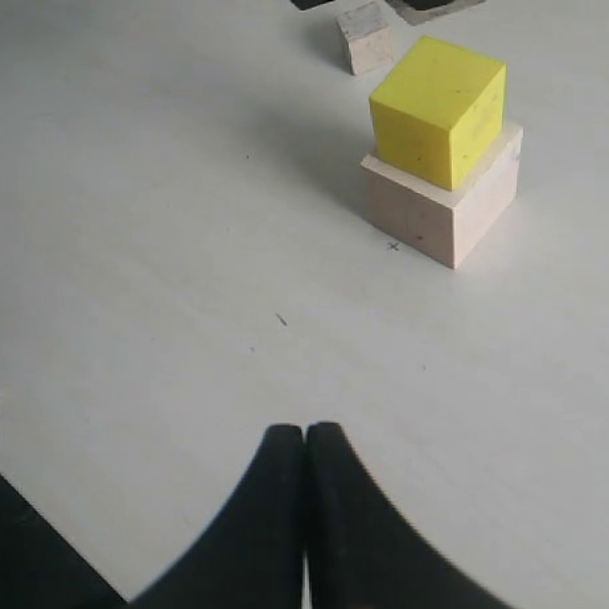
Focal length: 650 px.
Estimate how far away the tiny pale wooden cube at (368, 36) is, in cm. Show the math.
Real span ≈ 4.3 cm
Edge pixels: (343, 46), (389, 29)
Span in the image = √((389 - 343)² + (46 - 29)²) = 49 px
Distance = focal length × real span / span in the image = 650 × 4.3 / 49 = 57.0 cm
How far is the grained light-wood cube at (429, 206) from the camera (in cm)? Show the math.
Real span ≈ 11.1 cm
Edge pixels: (370, 220), (516, 187)
Span in the image = √((516 - 370)² + (220 - 187)²) = 150 px
Distance = focal length × real span / span in the image = 650 × 11.1 / 150 = 48.1 cm
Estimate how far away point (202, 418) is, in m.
0.480
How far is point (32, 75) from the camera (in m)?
0.720
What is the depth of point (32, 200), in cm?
62.7
